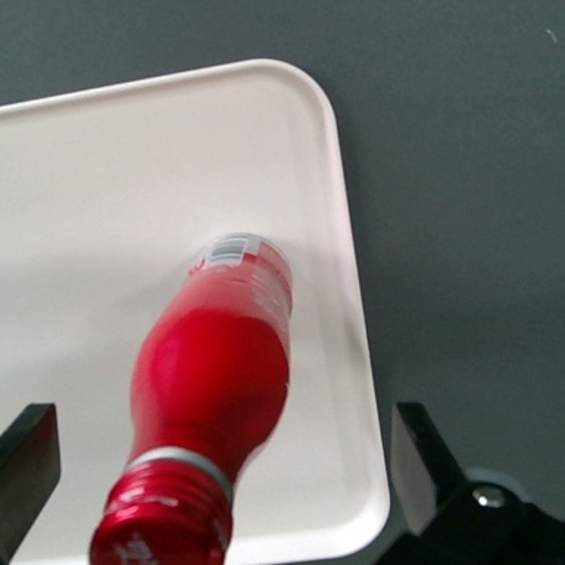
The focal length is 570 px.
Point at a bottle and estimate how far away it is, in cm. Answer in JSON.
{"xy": [211, 368], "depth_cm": 14.4}
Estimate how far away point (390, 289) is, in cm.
28.8
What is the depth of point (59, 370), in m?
0.300
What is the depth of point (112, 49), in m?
0.272
